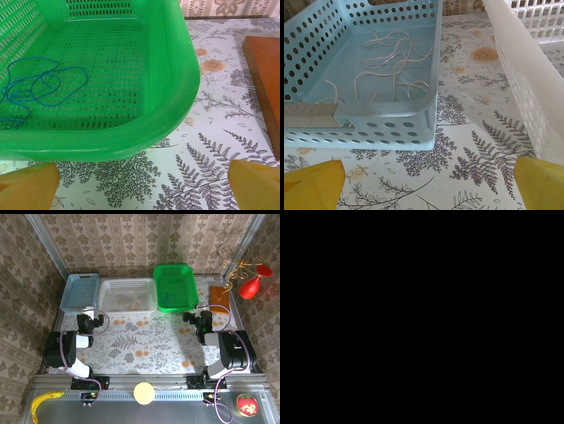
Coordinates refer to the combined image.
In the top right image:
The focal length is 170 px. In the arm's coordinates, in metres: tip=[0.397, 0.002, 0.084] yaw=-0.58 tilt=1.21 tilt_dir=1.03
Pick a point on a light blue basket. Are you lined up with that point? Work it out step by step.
Light blue basket: pixel (371, 113)
Spot straight below the gripper: (438, 200)
Offset right in the image ~ -0.033 m
Offset up in the image ~ 0.030 m
Image right, in the arm's axes = (cos(yaw), sin(yaw)) = (cos(-0.58), sin(-0.58)) = (0.836, -0.548)
Image up, in the arm's axes = (-sin(yaw), cos(yaw)) = (0.548, 0.836)
Move = offset right * image right + offset up * image up = -0.033 * (0.836, -0.548) + 0.030 * (0.548, 0.836) = (-0.011, 0.043) m
Goal = tip + move = (0.397, 0.002) + (-0.011, 0.043) = (0.386, 0.045) m
Length of the move = sqrt((-0.011)**2 + 0.043**2) = 0.044 m
Lined up (within 0.02 m)? 0.044 >= 0.02, so no
